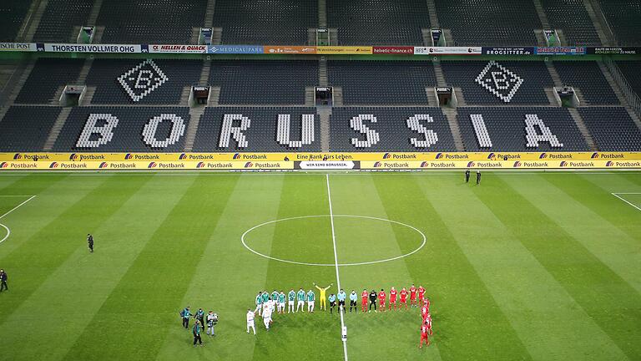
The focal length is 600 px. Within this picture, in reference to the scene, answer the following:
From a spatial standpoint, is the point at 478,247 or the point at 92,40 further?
the point at 92,40

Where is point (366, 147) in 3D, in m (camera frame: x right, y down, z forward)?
(4.52, -3.21, 58.16)

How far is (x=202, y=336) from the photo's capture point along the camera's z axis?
24219 millimetres

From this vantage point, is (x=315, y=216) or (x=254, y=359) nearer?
(x=254, y=359)

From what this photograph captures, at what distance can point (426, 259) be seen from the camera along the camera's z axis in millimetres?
32281

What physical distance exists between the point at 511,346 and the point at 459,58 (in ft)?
164

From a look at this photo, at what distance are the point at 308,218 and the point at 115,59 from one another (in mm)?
38697

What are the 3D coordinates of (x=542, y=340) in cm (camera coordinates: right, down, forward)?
(884, 635, 2372)

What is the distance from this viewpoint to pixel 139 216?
39969mm

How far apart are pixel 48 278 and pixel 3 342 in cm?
632

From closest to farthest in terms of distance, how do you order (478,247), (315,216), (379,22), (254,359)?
(254,359), (478,247), (315,216), (379,22)

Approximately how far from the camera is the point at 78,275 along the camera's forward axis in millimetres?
30078

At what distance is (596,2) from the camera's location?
72750 millimetres

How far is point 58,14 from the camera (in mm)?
68688

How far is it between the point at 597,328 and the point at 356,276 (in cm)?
1111

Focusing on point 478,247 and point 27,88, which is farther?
point 27,88

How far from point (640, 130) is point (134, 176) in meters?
49.3

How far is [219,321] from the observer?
25516 mm

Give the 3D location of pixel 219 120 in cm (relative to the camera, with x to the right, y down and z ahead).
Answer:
(-1027, -609, 6091)

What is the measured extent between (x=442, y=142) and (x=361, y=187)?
1423cm

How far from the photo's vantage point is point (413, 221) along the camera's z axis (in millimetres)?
38906

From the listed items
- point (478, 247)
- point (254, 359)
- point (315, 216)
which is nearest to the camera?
point (254, 359)

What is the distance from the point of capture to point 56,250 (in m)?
33.4
